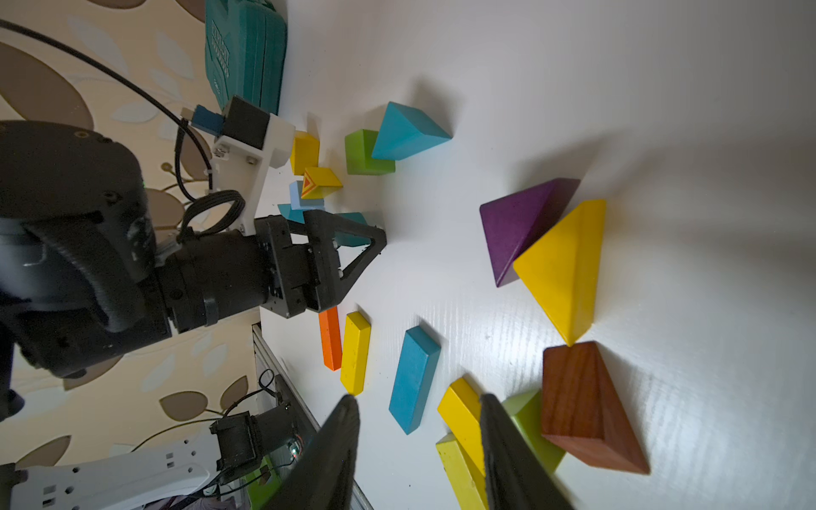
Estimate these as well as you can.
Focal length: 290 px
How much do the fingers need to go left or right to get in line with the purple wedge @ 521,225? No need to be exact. Right by 5 cm.
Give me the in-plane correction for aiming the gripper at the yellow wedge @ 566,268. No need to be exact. Right by 6 cm, up by 3 cm.
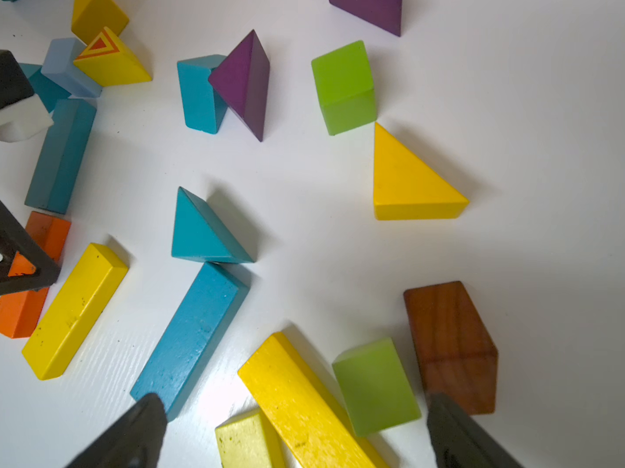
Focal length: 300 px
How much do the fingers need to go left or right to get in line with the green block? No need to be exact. Right by 4 cm.
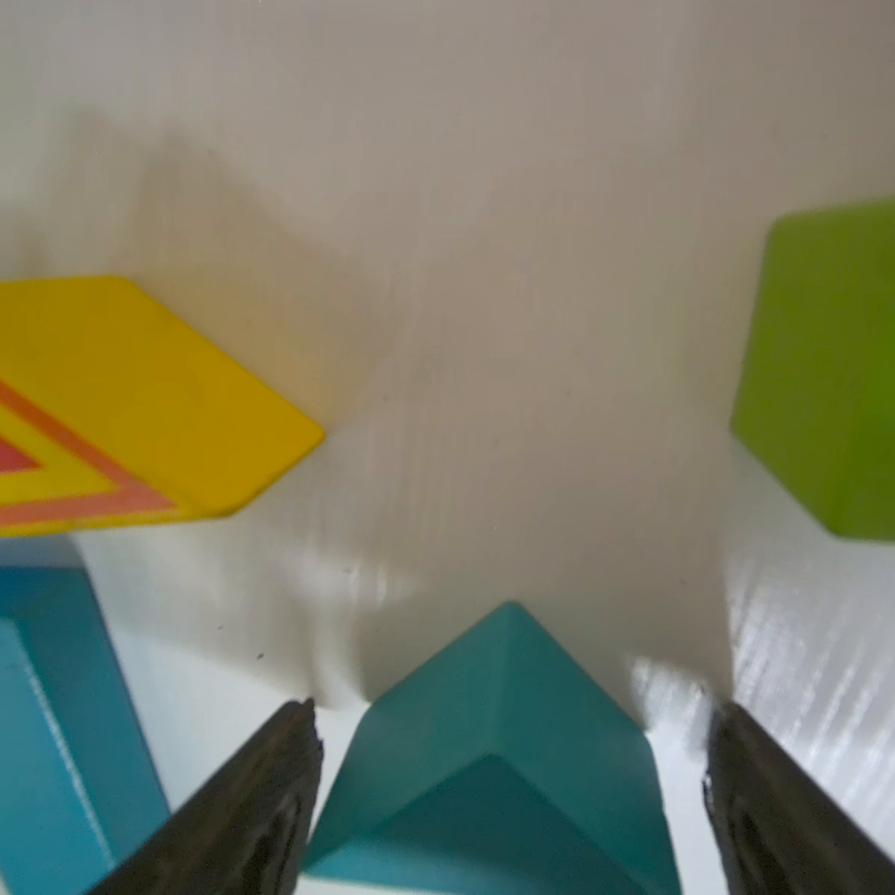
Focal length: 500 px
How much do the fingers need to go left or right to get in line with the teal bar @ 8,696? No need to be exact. Left by 9 cm.
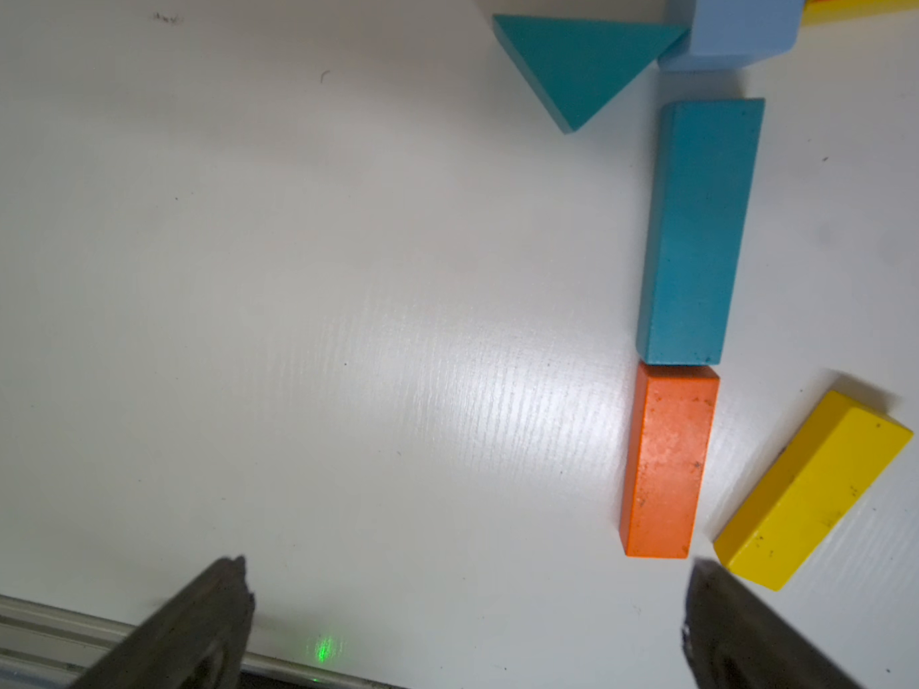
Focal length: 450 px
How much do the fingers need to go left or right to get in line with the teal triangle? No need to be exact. Right by 3 cm.
